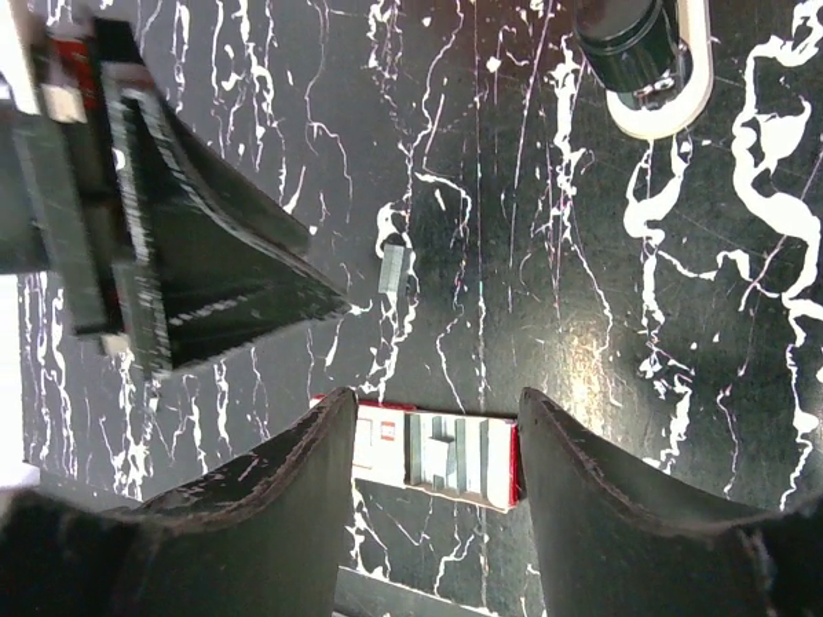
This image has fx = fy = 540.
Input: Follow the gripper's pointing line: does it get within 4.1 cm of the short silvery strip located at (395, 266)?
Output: no
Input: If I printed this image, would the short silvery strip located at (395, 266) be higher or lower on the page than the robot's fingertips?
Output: higher
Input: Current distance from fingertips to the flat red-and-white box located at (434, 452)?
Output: 11.8 cm
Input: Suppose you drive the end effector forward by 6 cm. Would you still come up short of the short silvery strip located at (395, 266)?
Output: yes
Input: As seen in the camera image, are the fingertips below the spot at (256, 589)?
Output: no
